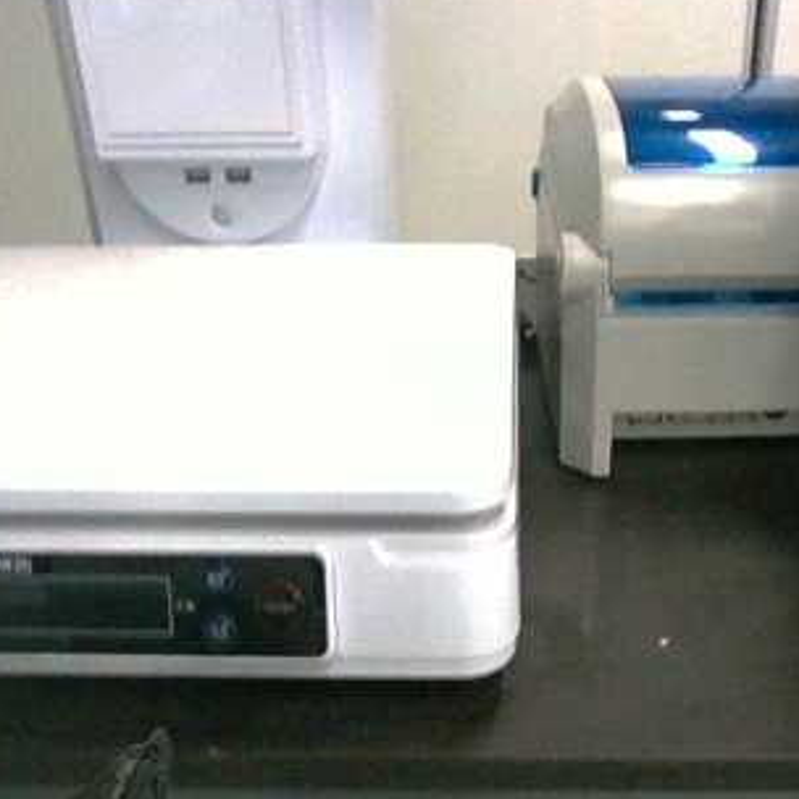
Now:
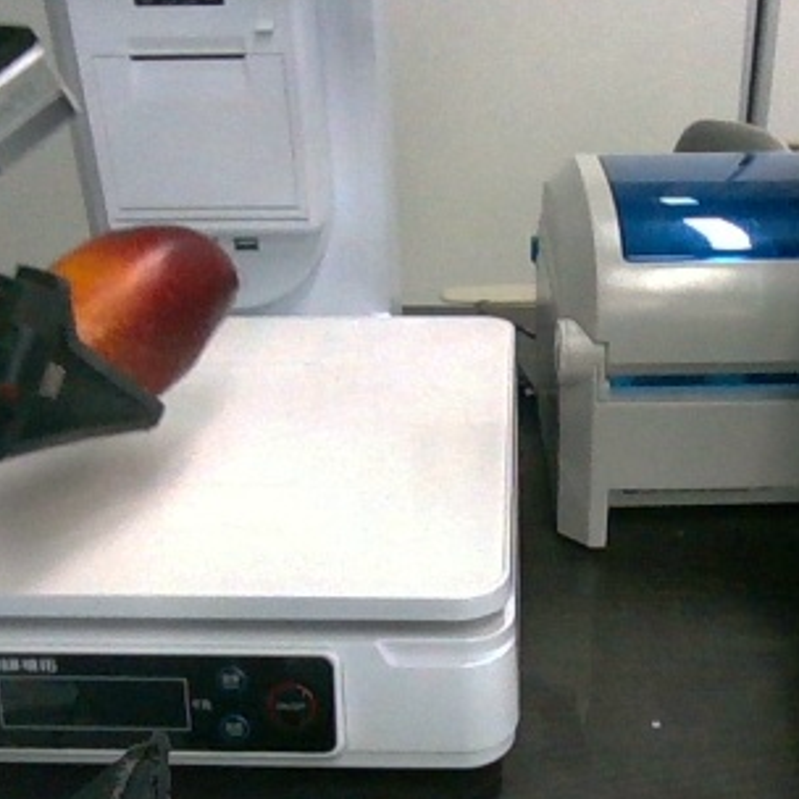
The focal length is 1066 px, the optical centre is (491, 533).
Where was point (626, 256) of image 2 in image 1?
[631, 164]
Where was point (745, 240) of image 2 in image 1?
[753, 152]
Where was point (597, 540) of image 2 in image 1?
[601, 468]
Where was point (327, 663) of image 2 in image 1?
[317, 562]
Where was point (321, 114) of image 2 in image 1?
[316, 36]
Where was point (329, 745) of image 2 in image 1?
[321, 649]
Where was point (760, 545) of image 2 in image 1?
[769, 476]
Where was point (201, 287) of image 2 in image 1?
moved
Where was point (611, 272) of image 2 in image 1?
[615, 182]
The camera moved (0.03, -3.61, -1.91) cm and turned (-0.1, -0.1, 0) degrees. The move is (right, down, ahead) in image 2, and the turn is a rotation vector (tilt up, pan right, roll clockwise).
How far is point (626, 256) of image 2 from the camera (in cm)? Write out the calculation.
Match in image 1: (631, 164)
Lens distortion: small
With the camera's turn undone = (631, 164) rotated by (0.1, 0.1, 0) degrees = (633, 162)
Parallax in y = 162 − 256 = -94 px
Pixels from centre = 162 − 533 = -371 px
Depth = (focal length × move down − pixels from centre × move ahead) / parallax = (1066 × (-3.61) − (-371) × (-1.91)) / (-94) = (-3848.26 − 708.61) / (-94) = -4556.87 / (-94) = 48.5 cm
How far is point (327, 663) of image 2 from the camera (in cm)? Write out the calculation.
Match in image 1: (317, 562)
Lens distortion: small
With the camera's turn undone = (317, 562) rotated by (0.1, 0.1, 0) degrees = (319, 560)
Parallax in y = 560 − 663 = -103 px
Pixels from centre = 560 − 533 = 27 px
Depth = (focal length × move down − pixels from centre × move ahead) / parallax = (1066 × (-3.61) − 27 × (-1.91)) / (-103) = (-3848.26 − (-51.57)) / (-103) = -3796.69 / (-103) = 36.9 cm
